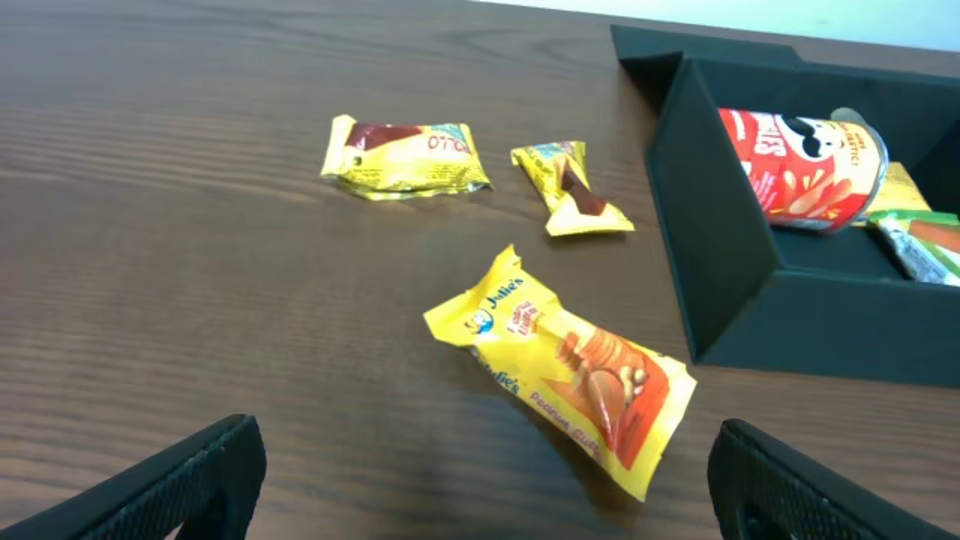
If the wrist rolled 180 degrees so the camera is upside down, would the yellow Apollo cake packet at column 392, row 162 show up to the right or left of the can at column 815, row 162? right
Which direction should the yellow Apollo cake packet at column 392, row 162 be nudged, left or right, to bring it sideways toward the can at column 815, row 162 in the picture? right
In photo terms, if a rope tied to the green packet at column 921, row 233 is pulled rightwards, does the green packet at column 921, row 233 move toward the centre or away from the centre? away from the centre
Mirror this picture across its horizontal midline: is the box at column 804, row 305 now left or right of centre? right
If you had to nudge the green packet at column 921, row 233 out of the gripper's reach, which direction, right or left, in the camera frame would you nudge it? right
